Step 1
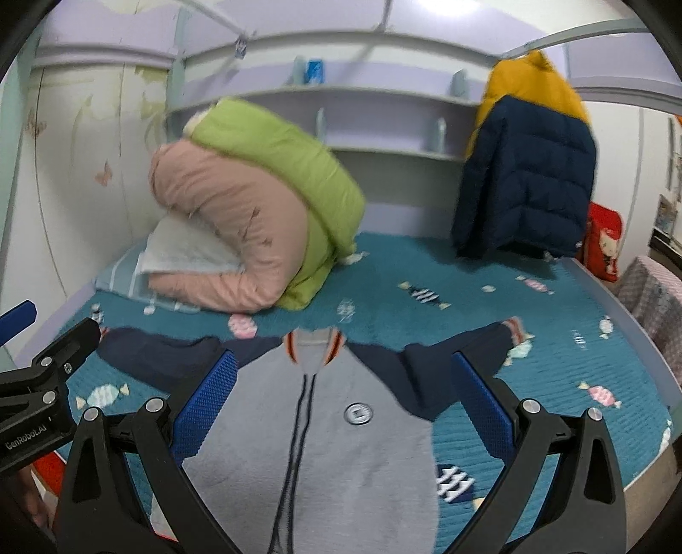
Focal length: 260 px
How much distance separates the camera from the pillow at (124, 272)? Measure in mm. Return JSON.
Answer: {"estimate_mm": 677}
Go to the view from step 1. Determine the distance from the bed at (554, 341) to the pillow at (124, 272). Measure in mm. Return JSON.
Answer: {"estimate_mm": 1373}
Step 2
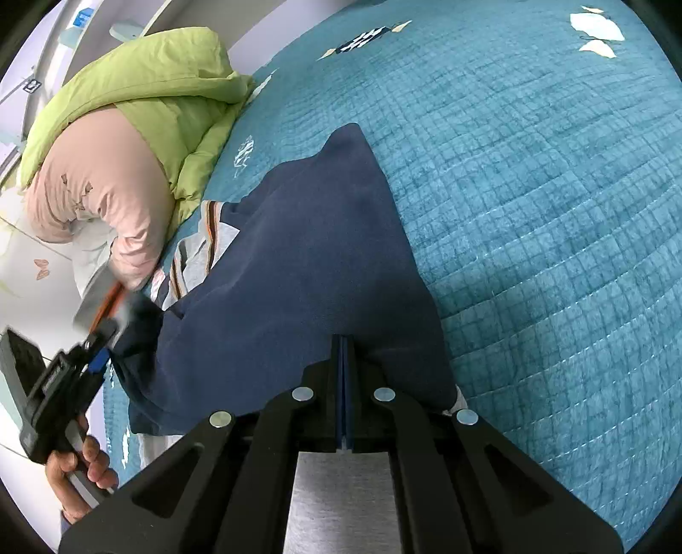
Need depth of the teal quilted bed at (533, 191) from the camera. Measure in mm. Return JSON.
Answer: {"estimate_mm": 87}
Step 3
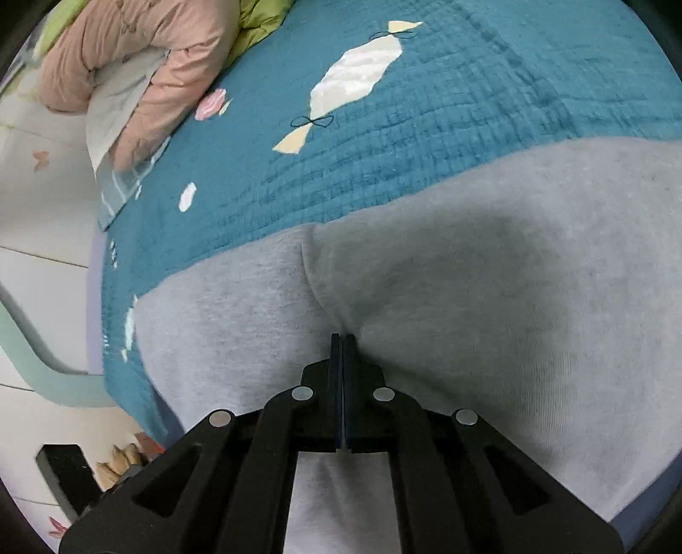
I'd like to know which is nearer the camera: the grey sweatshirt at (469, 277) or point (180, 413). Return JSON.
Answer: {"estimate": "grey sweatshirt at (469, 277)"}
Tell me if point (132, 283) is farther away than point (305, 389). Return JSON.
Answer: {"estimate": true}
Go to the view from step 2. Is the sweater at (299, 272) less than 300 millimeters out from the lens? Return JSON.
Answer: {"estimate": true}
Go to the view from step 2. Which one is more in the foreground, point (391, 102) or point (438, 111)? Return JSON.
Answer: {"estimate": "point (438, 111)"}
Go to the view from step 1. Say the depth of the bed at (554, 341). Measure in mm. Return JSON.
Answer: {"estimate_mm": 550}
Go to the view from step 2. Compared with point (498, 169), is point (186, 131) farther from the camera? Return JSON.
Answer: {"estimate": true}
